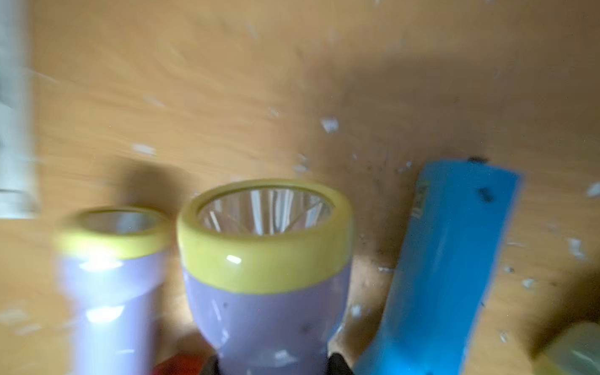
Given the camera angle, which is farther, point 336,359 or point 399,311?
point 399,311

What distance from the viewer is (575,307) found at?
146 mm

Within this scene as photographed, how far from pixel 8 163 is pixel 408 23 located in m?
0.235

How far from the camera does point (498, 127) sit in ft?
0.466

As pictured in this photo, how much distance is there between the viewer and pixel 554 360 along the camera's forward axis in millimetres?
131

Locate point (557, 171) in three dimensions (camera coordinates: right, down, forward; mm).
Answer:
(112, -6, 142)

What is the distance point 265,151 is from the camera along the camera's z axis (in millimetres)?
148

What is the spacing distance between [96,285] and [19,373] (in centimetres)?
14.5

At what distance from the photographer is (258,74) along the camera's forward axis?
146mm

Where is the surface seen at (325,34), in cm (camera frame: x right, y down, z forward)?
(1.1, -6.7, 14.3)

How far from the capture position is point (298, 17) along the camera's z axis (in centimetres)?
14.3

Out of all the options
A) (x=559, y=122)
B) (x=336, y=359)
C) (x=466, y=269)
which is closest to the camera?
(x=336, y=359)

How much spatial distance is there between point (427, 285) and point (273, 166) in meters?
0.085

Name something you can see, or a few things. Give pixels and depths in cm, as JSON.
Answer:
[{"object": "blue flashlight", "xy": [441, 291], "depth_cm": 11.3}, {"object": "lilac flashlight", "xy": [264, 307], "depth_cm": 6.1}]

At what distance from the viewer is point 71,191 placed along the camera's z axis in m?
0.156

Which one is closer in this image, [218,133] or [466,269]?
[466,269]

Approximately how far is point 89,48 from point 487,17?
0.197 m

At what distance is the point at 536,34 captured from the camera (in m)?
0.139
